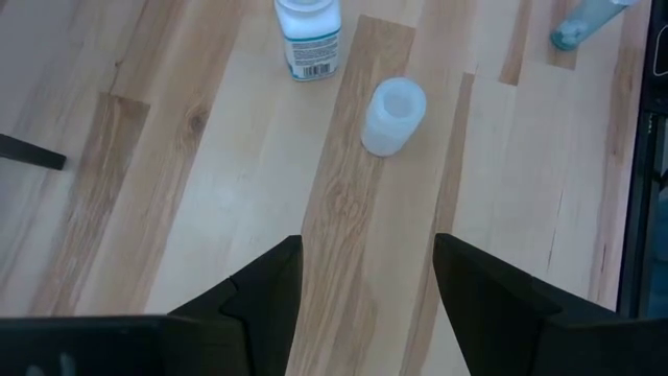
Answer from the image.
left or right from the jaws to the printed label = Left.
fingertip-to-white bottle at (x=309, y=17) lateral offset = 2.6 centimetres to the left.
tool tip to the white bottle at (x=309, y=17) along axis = 11.6 centimetres.
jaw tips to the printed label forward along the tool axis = 14.3 centimetres.
